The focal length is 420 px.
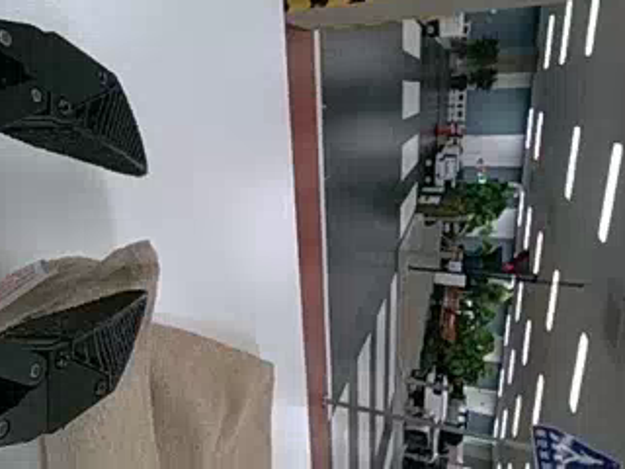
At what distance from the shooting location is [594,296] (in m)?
5.899

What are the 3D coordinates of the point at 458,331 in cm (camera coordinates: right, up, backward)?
(388.7, -259.1, -1148.8)

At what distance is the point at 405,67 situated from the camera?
6.310 m

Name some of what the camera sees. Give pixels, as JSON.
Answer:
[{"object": "label", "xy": [14, 286]}]

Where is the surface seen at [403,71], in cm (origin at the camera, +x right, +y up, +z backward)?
(129.8, 234.4, -610.3)

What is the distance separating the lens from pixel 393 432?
744.0 centimetres

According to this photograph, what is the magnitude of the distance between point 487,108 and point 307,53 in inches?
527.90

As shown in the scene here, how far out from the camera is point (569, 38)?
855.1 centimetres

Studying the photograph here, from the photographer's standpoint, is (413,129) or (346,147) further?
(413,129)

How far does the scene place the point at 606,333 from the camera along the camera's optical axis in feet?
17.529

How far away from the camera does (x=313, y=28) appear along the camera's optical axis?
8.457 feet

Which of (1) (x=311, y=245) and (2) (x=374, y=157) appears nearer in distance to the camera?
(1) (x=311, y=245)

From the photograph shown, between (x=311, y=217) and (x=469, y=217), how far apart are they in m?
6.479

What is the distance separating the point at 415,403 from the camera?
8.285m

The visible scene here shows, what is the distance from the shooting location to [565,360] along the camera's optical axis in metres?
7.227

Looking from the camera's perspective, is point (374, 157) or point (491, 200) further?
point (491, 200)

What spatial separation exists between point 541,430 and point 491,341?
8.492 metres

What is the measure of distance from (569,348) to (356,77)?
5.990 m
